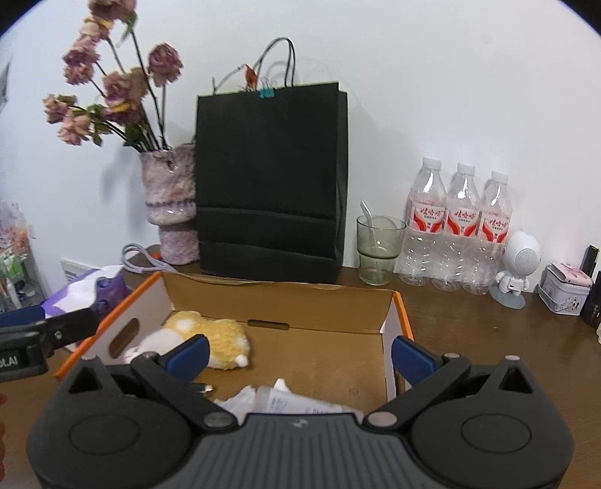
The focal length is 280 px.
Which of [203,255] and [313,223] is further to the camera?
[203,255]

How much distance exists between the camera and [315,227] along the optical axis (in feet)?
1.363

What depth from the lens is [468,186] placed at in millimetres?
388

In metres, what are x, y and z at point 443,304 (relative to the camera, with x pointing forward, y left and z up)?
(0.424, -0.236, -0.056)

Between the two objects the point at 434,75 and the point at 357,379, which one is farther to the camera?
the point at 434,75

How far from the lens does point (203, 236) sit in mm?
484

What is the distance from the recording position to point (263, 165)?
0.406 metres

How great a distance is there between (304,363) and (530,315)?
0.422 m

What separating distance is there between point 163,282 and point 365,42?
20.31 inches

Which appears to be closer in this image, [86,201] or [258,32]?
[258,32]

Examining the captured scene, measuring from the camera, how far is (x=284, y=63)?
0.408m

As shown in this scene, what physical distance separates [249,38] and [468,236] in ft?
1.777

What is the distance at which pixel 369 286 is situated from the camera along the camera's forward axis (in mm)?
490

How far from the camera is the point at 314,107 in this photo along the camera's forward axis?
34.0cm

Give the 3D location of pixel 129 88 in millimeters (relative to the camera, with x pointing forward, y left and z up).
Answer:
(303, 269, 285)

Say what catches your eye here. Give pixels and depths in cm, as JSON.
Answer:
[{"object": "brown worktop", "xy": [488, 339], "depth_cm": 34.1}, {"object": "black paper bag", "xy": [271, 181], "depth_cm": 41.2}, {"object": "cardboard box", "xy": [278, 301], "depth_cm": 35.8}]

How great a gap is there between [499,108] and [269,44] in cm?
43.1

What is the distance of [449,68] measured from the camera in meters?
0.331
